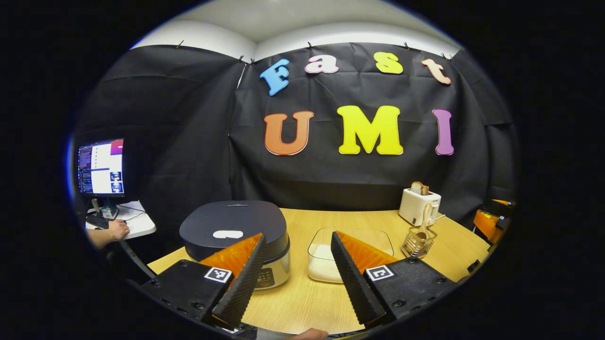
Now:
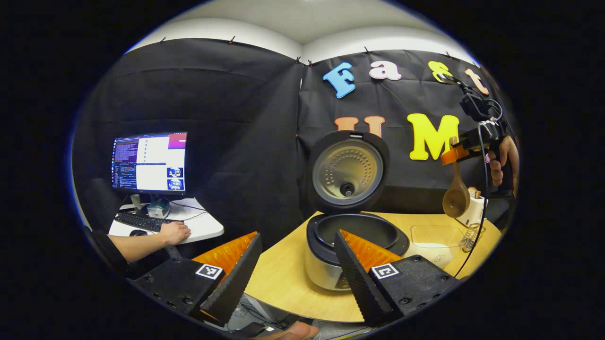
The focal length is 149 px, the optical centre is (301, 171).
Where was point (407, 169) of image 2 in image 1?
[336, 165]
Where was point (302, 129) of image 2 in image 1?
[233, 128]
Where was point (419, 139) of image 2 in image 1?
[350, 132]
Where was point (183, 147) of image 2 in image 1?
[120, 152]
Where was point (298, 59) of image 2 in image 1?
[240, 58]
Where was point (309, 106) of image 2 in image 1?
[242, 105]
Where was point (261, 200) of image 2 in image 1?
[196, 201]
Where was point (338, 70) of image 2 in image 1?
[275, 67]
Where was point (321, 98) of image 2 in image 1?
[254, 97]
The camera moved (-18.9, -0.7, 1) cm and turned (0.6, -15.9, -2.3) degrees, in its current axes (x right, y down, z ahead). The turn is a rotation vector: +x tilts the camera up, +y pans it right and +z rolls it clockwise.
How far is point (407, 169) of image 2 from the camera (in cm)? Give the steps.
In image 1: (336, 165)
Lens distortion: too large to triangulate
Estimated depth ≈ 65.3 cm
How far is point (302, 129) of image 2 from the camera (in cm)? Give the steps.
In image 1: (233, 128)
Lens distortion: too large to triangulate
Estimated depth ≈ 100.0 cm
